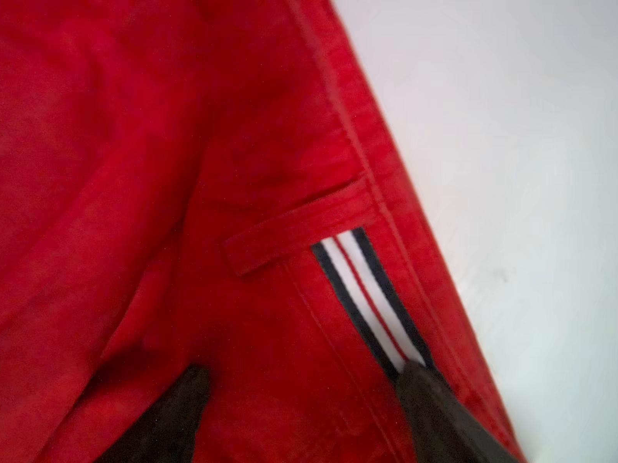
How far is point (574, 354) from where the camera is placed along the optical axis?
9.2cm

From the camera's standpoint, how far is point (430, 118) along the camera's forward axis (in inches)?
3.70

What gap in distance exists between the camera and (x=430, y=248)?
3.59 inches

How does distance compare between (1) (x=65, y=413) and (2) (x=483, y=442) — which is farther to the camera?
(1) (x=65, y=413)

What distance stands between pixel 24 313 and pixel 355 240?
109mm

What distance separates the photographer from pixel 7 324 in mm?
81

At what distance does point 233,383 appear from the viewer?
0.091m

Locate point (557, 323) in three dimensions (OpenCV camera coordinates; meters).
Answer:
(0.086, 0.030, 0.092)

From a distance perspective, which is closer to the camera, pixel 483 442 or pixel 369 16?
pixel 483 442

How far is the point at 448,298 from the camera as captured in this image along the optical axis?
0.301ft

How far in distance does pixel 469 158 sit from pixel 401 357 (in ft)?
0.229

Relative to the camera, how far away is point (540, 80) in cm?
8.9

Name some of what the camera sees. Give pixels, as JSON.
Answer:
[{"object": "striped band", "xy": [362, 296]}]

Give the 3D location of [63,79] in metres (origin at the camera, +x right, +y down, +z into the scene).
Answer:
(-0.080, -0.047, 0.083)

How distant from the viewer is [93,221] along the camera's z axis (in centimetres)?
8.4

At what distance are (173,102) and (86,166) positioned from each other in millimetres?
35

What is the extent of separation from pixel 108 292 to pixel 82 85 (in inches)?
2.55
